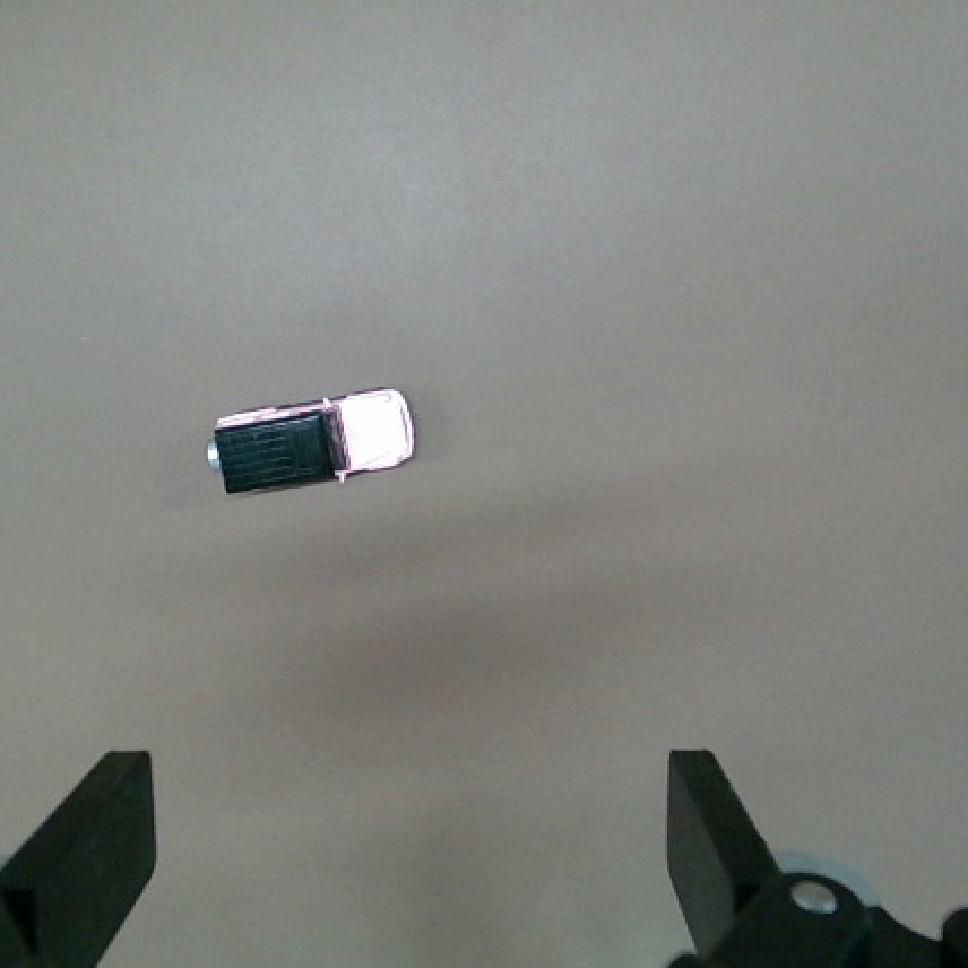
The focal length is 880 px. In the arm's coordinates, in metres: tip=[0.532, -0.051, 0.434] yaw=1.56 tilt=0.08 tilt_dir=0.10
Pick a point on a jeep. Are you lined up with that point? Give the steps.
Jeep: pixel (315, 446)
Where the gripper would land: (447, 419)
Offset right in the picture ~ -0.083 m
Offset up in the picture ~ -0.009 m
Picture right, in the arm's axes = (cos(yaw), sin(yaw)) = (cos(1.56), sin(1.56)) = (0.011, 1.000)
Picture up, in the arm's axes = (-sin(yaw), cos(yaw)) = (-1.000, 0.011)
Move = offset right * picture right + offset up * picture up = -0.083 * (0.011, 1.000) + (-0.009) * (-1.000, 0.011) = (0.008, -0.083) m
Target = tip + move = (0.532, -0.051) + (0.008, -0.083) = (0.540, -0.134) m
Distance to move = sqrt(0.008**2 + (-0.083)**2) = 0.083 m
Lined up (within 0.02 m)? 0.083 >= 0.02, so no
